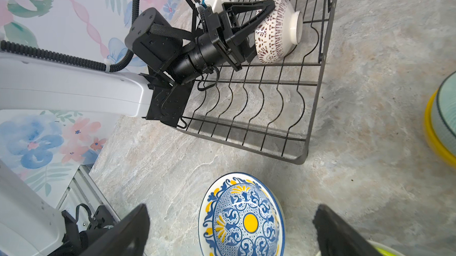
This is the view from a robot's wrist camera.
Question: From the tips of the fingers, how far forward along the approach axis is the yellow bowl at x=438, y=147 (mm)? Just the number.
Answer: 88

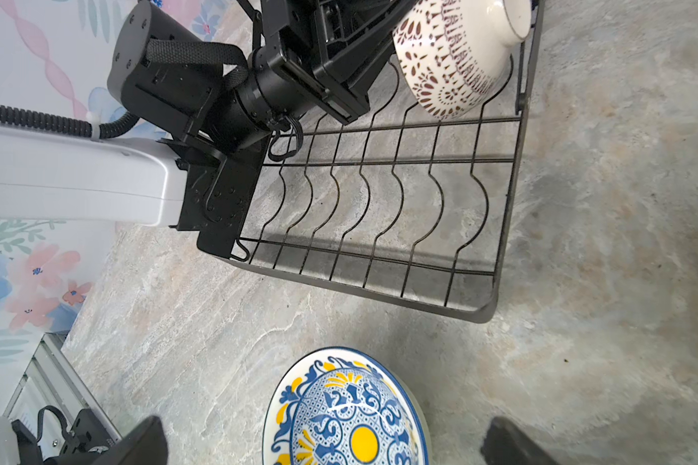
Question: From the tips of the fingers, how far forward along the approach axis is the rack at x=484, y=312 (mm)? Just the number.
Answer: 160

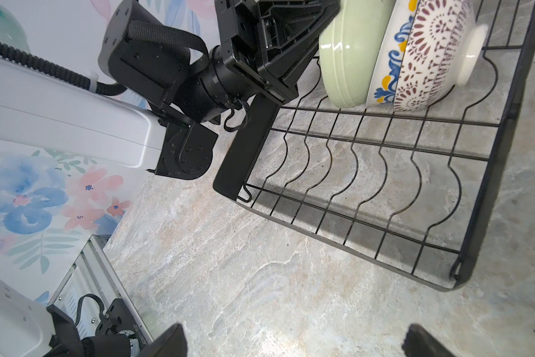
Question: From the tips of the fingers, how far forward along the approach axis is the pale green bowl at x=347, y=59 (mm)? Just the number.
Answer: 197

